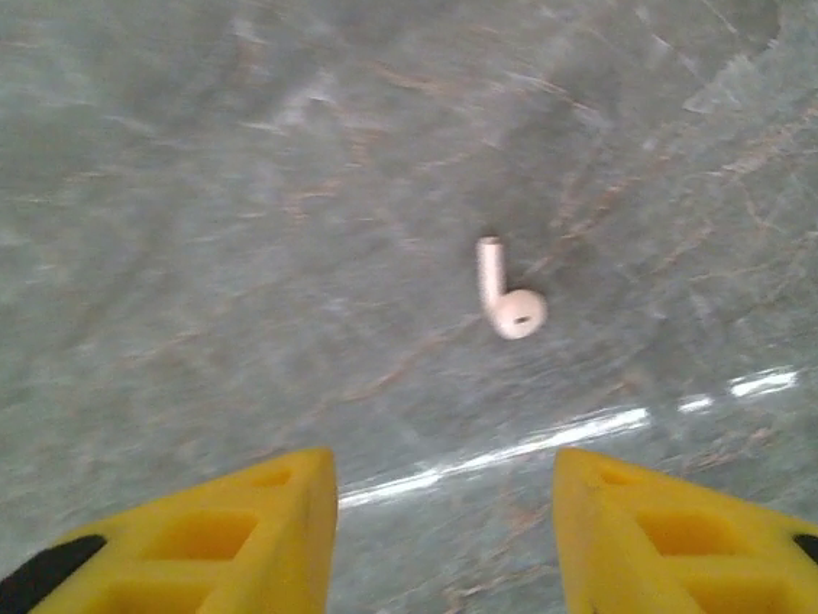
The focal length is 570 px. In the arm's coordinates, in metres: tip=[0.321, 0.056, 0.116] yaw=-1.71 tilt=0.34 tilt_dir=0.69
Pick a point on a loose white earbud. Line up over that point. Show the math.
Loose white earbud: at (507, 299)
Where the gripper would land: (517, 309)
Offset right in the image: about -0.003 m
Offset up in the image: about 0.003 m
Image right, in the arm's axes = (cos(yaw), sin(yaw)) = (cos(-1.71), sin(-1.71)) = (-0.139, -0.990)
Image up, in the arm's axes = (-sin(yaw), cos(yaw)) = (0.990, -0.139)
Move = offset right * image right + offset up * image up = -0.003 * (-0.139, -0.990) + 0.003 * (0.990, -0.139) = (0.003, 0.003) m
New position = tip + move = (0.321, 0.056) + (0.003, 0.003) = (0.324, 0.059) m
Length of the move = sqrt(0.003^2 + 0.003^2) = 0.004 m
Already lined up (within 0.02 m)? 0.004 < 0.02, so yes
